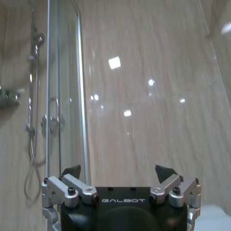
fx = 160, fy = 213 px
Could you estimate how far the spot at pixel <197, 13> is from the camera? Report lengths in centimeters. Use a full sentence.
The range from the camera to the spot at pixel <197, 13> is 130.3 cm.
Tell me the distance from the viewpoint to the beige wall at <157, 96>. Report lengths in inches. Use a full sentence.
The estimated depth of the beige wall at <157, 96> from the camera is 47.3 in.
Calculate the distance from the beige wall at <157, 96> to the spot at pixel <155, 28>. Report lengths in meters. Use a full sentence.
The beige wall at <157, 96> and the spot at pixel <155, 28> sit about 0.463 m from each other.
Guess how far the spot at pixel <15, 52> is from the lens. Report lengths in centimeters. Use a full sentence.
The camera sees the spot at pixel <15, 52> at a depth of 153.1 cm.
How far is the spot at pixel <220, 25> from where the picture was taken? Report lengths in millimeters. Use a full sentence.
The spot at pixel <220, 25> sits 1099 mm from the camera.
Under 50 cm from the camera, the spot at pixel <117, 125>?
No.
